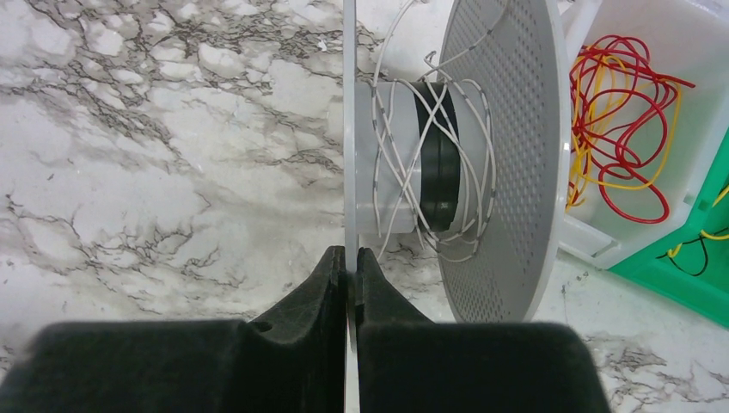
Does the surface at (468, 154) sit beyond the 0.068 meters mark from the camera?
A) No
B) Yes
B)
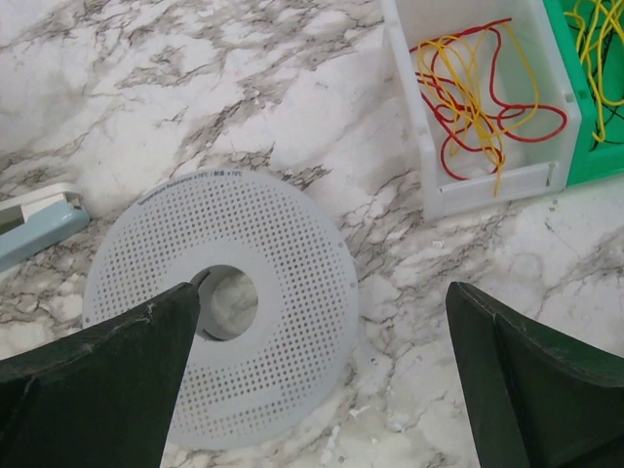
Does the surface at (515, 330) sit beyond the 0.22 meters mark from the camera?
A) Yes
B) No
B)
